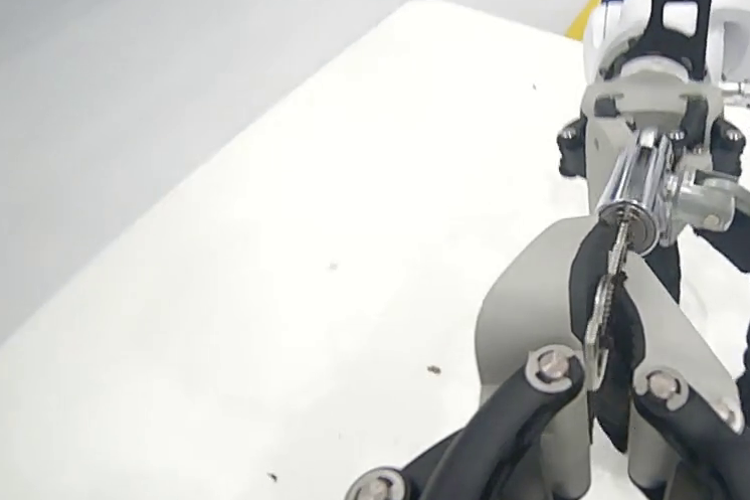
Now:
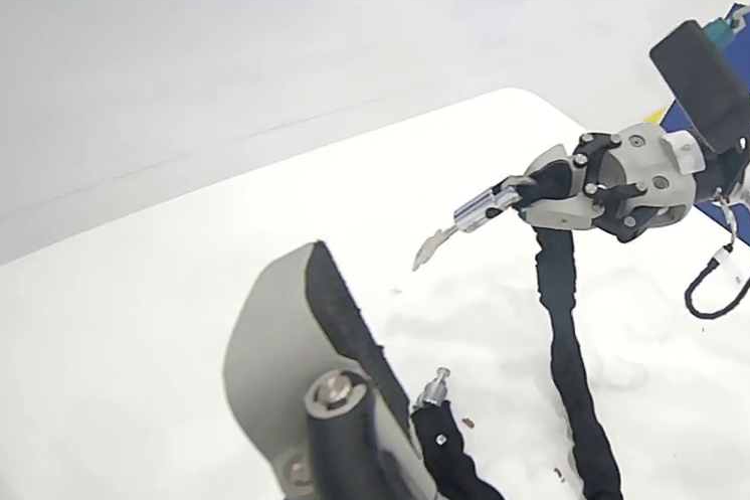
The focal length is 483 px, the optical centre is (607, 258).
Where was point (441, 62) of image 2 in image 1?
out of view
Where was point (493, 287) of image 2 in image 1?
[433, 227]
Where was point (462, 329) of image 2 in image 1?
[410, 281]
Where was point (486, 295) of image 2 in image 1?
[427, 238]
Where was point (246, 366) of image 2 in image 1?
moved
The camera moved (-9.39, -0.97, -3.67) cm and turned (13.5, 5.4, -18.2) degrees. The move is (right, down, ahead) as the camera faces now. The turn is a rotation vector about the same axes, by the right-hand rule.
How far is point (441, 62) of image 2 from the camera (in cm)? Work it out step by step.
Same point in image 1: out of view, so can't triangulate
Depth by eye ≈ 193.3 cm
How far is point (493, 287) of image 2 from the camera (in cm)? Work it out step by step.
Same point in image 1: (433, 227)
Lens distortion: small
Corrected for the turn = (433, 227) rotated by (-13.5, -5.4, 18.2) degrees = (381, 278)
Disparity in x = 381 - 493 = -112 px
Pixels from centre = 381 - 607 = -226 px
Depth = (focal length × move right - pixels from centre × move ahead) / disparity = (483 × (-9.39) - (-226) × (-3.67)) / (-112) = (-4535.37 - 829.42) / (-112) = -5364.79 / (-112) = 47.9 cm
